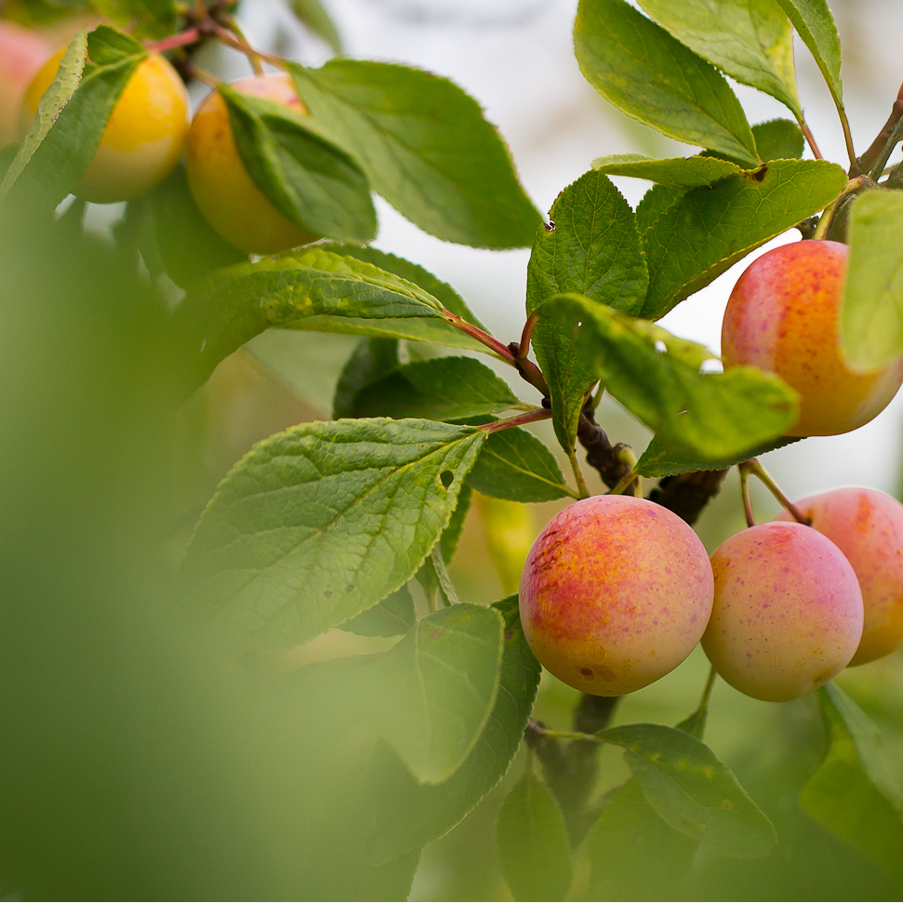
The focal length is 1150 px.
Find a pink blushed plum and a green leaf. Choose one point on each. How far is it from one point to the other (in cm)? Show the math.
Pink blushed plum: at (614, 594), depth ≈ 18.0 cm
Green leaf: at (326, 533), depth ≈ 18.1 cm
Gap in the image plane ≈ 4.6 cm
Depth gap = 18.1 - 18.0 = 0.1 cm
Total distance = √(gap in the image plane² + depth gap²) = √(4.6² + 0.1²) = 4.6 cm
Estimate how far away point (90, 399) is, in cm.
12.7
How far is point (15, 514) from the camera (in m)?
0.120
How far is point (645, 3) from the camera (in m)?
0.207
